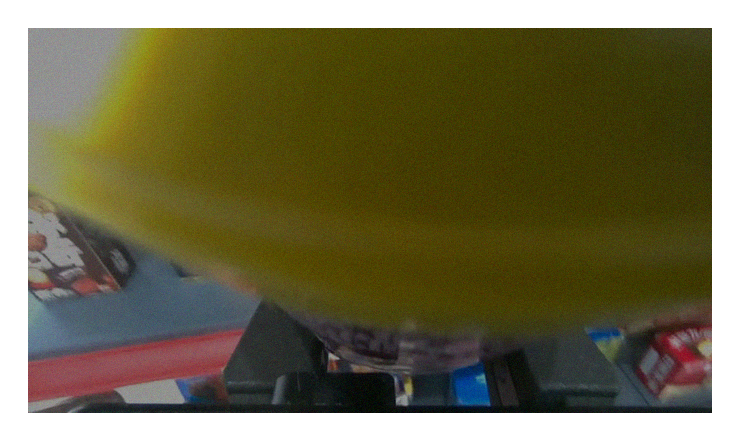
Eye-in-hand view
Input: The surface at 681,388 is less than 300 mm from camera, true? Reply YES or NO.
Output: NO
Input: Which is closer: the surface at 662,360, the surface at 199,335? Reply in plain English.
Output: In this photo, of the surface at 662,360 and the surface at 199,335, the one closer to the camera is the surface at 199,335.
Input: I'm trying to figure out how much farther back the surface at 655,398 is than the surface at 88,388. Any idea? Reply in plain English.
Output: The surface at 655,398 is more remote from the camera than the surface at 88,388 by 287 mm.
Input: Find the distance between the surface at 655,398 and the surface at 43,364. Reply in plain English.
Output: Measured point to point, the surface at 655,398 and the surface at 43,364 are 874 mm apart.
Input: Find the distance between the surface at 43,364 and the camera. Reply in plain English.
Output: In camera coordinates, the surface at 43,364 has a depth of 313 mm.
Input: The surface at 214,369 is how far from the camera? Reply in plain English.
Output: The depth of the surface at 214,369 is 333 mm.
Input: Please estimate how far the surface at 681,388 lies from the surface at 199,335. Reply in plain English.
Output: In the real scene, the surface at 681,388 and the surface at 199,335 are separated by 789 mm, point to point.
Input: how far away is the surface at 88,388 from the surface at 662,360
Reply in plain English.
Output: From the surface at 662,360 to the surface at 88,388 it is 827 mm.
